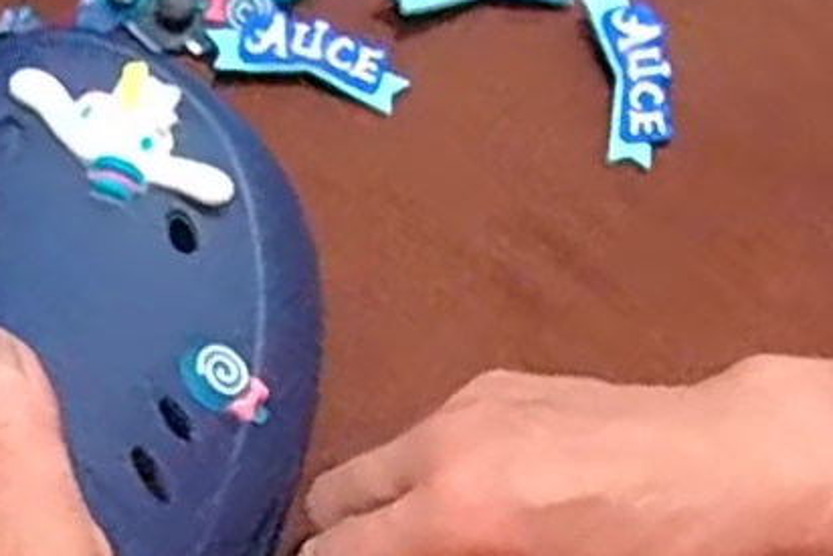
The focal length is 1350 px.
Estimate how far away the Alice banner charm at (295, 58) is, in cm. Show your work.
Endpoints: (205, 30), (408, 81)
Real size ≈ 6.7 cm
Size in the image = √((408 − 205)² + (81 − 30)²) = 209 px
Depth = focal length × real size ÷ size in the image = 1350 × 6.7 ÷ 209 = 43.3 cm
